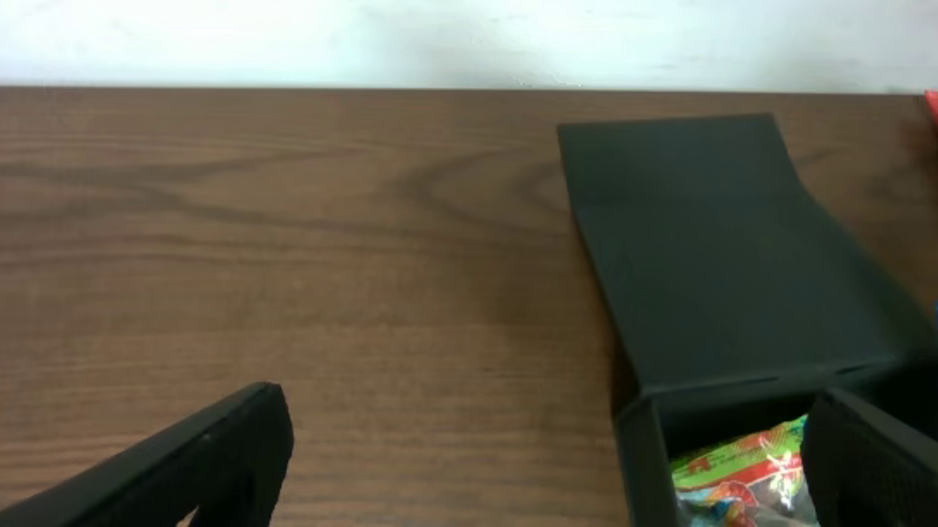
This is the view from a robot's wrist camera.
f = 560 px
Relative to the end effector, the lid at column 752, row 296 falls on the right.
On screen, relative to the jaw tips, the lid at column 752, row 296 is higher.
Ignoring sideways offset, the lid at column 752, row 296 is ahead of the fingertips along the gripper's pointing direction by 23.1 cm.
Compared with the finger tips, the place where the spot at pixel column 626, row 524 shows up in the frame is lower.
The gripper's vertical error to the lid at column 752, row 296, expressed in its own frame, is 13.3 cm down.
